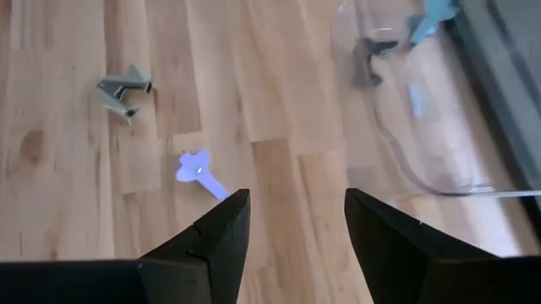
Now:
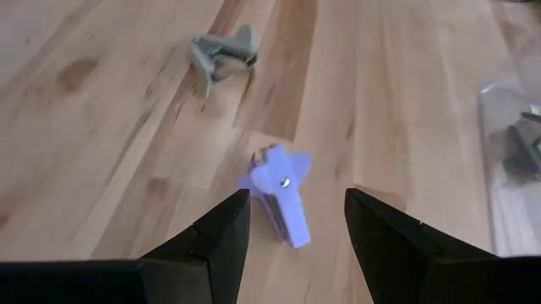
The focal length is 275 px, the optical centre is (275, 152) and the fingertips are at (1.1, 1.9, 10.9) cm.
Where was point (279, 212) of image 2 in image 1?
[203, 187]
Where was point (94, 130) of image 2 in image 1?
[71, 180]
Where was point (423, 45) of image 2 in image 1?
out of view
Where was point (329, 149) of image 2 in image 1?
[227, 125]
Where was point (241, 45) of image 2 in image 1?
[135, 80]
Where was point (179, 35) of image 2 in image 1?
[85, 83]
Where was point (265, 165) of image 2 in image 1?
[182, 166]
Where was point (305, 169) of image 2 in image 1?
[207, 157]
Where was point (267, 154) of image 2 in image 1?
[180, 160]
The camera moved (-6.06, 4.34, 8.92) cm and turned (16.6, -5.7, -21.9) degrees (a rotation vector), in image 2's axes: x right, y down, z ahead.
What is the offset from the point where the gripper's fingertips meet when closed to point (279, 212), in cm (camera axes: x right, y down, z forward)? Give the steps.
In image 1: (203, 187)
Lens distortion: small
Without the rotation = (203, 187) rotated by (-16.6, 5.7, 21.9) degrees = (204, 243)
Parallax in x = 204 - 279 = -75 px
Pixels from centre = 204 - 275 = -71 px
Depth = (focal length * move right - pixels from centre * move ahead) / parallax = (275 * (-6.06) - (-71) * 8.92) / (-75) = (-1666.5 - (-633.32)) / (-75) = -1033.18 / (-75) = 13.8 cm
Right of the camera = (x - centre x) * depth / focal length = (279 - 275) * 13.8 / 275 = 0.2 cm
Down from the camera = (y - centre y) * depth / focal length = (212 - 152) * 13.8 / 275 = 3.0 cm
From the fingertips = (right, down, depth) - fingertips = (0.2, 3.0, 13.8) - (1.1, 1.9, 10.9) = (-0.9, 1.1, 2.9) cm
Would closing now pinch that exact spot? no
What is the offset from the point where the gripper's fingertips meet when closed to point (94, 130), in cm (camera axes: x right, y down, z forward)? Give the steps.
In image 1: (71, 180)
Lens distortion: small
Without the rotation = (71, 180) rotated by (-16.6, 5.7, 21.9) degrees = (94, 185)
Parallax in y = 185 - 130 = 55 px
Pixels from centre = 185 - 152 = 33 px
Depth = (focal length * move down - pixels from centre * move ahead) / parallax = (275 * 4.34 - 33 * 8.92) / 55 = (1193.5 - 294.36) / 55 = 899.14 / 55 = 16.3 cm
Right of the camera ~ -10.9 cm
Down from the camera ~ -1.3 cm
From the fingertips = (right, down, depth) - fingertips = (-10.9, -1.3, 16.3) - (1.1, 1.9, 10.9) = (-12.0, -3.2, 5.4) cm
Would closing now pinch that exact spot? no
